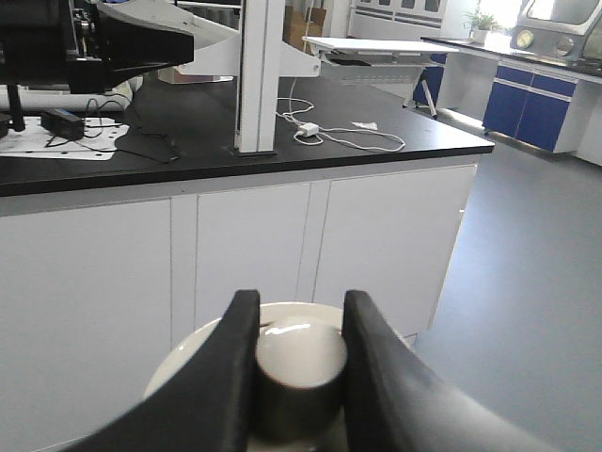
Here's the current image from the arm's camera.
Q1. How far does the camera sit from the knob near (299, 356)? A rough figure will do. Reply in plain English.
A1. Looking through the camera, the knob near (299, 356) is about 10 centimeters away.

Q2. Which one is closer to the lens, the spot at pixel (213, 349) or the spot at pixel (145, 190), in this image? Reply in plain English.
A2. Weighing the spot at pixel (213, 349) against the spot at pixel (145, 190) for camera distance, the nearer is the spot at pixel (213, 349).

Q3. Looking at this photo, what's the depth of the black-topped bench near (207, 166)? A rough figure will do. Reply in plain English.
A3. Seen from the camera, the black-topped bench near (207, 166) lies at a depth of 100 centimeters.

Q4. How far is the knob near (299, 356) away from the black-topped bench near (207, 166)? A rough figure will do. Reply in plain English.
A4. The straight-line distance between the knob near (299, 356) and the black-topped bench near (207, 166) is 93 centimeters.

